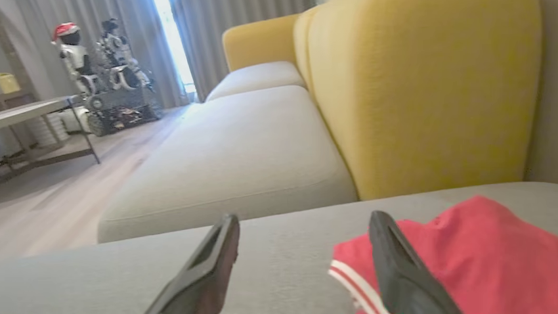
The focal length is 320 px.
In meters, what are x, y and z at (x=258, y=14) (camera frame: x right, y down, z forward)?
(-0.203, -1.482, 3.607)

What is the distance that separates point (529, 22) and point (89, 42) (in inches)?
157.81

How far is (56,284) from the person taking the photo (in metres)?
0.413

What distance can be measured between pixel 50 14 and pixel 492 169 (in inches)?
166.33

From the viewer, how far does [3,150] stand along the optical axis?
250.0 cm

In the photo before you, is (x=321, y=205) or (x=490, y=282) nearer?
(x=490, y=282)

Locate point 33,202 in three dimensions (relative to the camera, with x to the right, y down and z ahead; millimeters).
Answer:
(-1381, 259, 1858)

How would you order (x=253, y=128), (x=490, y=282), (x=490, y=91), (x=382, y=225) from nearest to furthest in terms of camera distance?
1. (x=382, y=225)
2. (x=490, y=282)
3. (x=490, y=91)
4. (x=253, y=128)

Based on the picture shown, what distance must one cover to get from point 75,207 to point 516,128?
187.1cm

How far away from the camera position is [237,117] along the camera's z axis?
1148 mm

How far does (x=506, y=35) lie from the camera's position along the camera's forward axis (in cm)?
48.8

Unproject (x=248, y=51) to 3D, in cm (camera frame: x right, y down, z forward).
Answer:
(-25.2, -88.1, 287.6)

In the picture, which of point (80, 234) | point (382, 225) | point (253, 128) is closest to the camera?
point (382, 225)

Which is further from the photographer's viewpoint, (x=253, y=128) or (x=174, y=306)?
(x=253, y=128)

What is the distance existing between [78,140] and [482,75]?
343.8 cm

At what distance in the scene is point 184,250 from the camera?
429 mm

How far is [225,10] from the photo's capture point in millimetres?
3583

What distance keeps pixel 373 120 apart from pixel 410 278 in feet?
1.672

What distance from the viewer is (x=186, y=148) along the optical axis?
3.056 ft

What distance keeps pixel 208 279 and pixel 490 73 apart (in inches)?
22.66

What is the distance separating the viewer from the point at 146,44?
3.645m

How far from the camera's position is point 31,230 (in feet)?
4.961

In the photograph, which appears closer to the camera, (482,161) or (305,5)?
(482,161)
